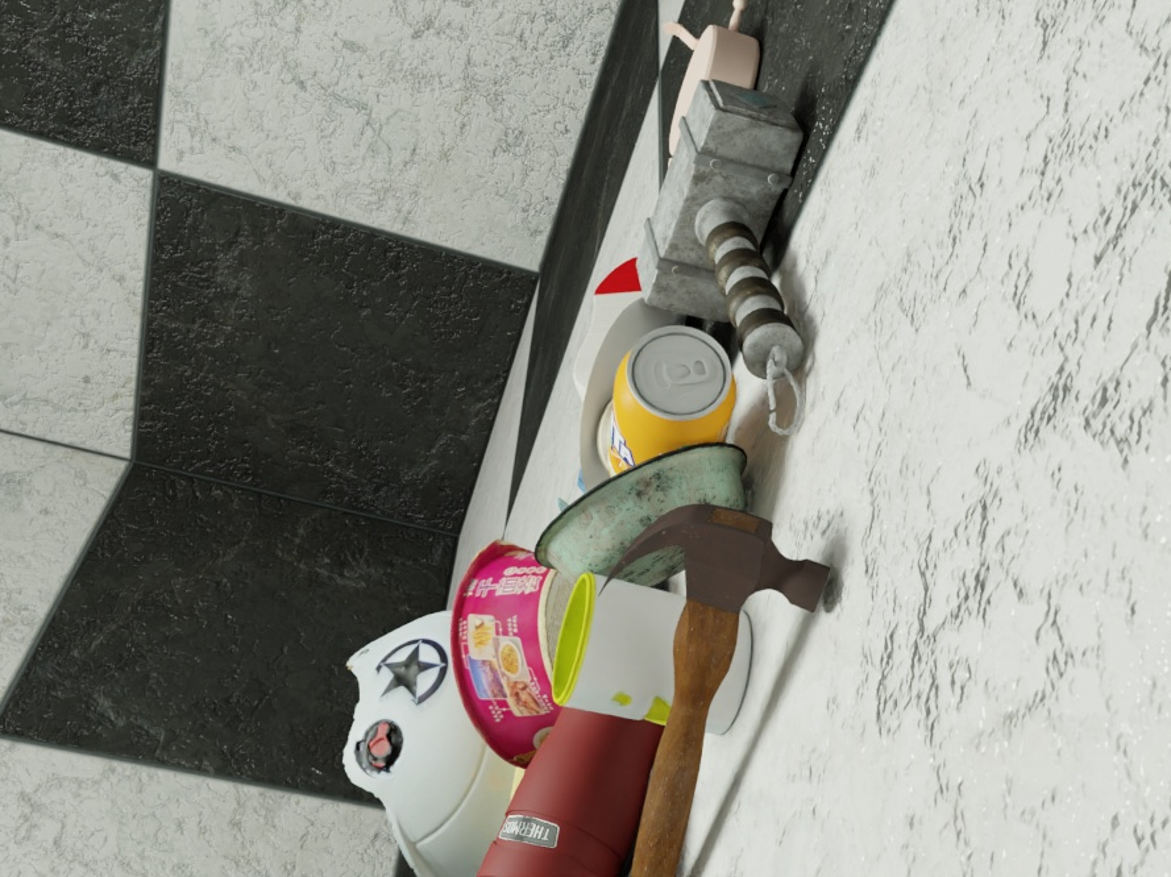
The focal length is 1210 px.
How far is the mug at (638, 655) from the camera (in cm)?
75.5
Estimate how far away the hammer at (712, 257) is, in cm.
86.7
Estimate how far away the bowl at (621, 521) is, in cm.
80.6
